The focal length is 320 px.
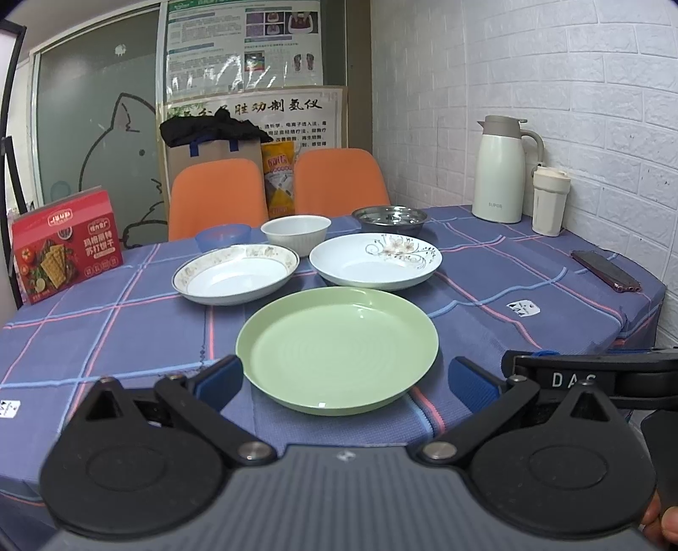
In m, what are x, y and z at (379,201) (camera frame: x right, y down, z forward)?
(0.112, -0.310, 1.191)

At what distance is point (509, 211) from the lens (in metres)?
0.661

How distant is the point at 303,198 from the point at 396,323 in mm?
870

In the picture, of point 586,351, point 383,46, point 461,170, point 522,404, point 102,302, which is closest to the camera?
point 522,404

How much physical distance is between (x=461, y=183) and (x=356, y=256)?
0.662 metres

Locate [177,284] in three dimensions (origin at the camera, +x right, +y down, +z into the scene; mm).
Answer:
(-221, 4, 360)

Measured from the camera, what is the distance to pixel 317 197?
1111 millimetres

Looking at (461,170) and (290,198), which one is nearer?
(461,170)

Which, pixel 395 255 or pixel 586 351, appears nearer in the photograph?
pixel 586 351

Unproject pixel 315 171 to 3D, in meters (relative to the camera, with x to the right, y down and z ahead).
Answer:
(-0.127, -0.404, 1.106)

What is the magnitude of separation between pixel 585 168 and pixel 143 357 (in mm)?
836

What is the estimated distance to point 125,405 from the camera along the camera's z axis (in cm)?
6.5

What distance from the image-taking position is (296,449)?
6.0 cm

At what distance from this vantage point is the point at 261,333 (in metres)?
0.305

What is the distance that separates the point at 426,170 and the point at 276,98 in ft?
2.661

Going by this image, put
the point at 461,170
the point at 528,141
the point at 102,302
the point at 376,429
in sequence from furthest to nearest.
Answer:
1. the point at 461,170
2. the point at 528,141
3. the point at 102,302
4. the point at 376,429

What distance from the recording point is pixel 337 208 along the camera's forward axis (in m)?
1.140

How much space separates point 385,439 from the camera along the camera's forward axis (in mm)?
194

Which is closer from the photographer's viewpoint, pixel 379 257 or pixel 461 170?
pixel 379 257

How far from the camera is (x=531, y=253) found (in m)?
0.479

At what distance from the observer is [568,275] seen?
16.10 inches

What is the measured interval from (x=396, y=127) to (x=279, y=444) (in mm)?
1379

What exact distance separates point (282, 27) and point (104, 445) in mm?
1711
